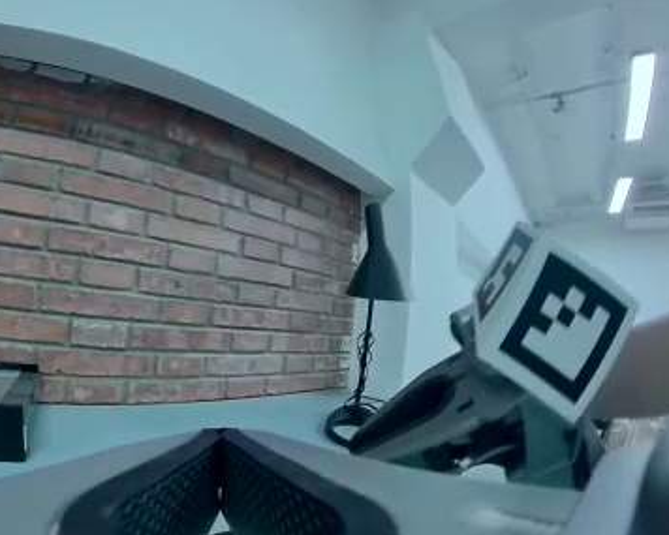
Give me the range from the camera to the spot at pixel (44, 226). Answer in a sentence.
Seen from the camera, the spot at pixel (44, 226) lies at a depth of 32.5cm.
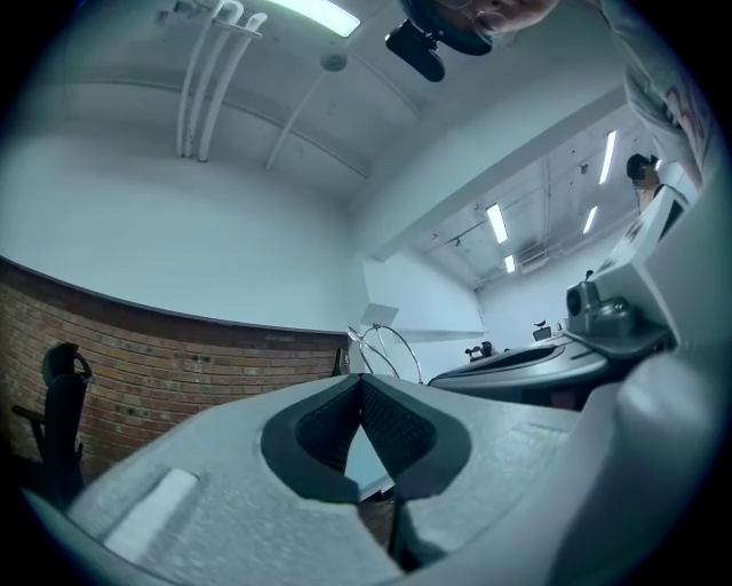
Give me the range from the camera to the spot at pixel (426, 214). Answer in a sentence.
Seen from the camera, the spot at pixel (426, 214) lies at a depth of 124.6cm.
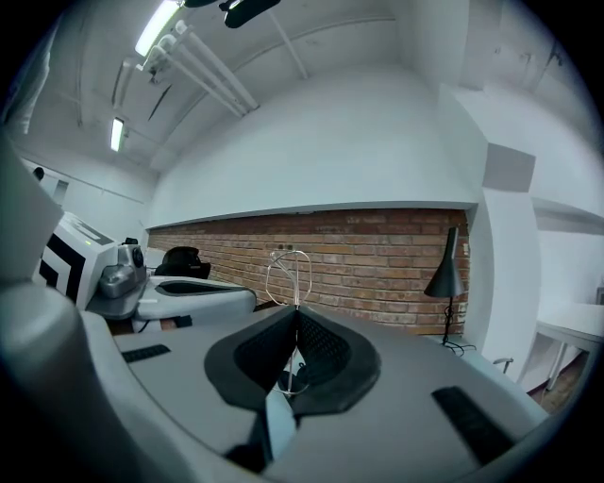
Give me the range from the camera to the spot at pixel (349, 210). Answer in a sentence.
Seen from the camera, the spot at pixel (349, 210) lies at a depth of 80.3cm.
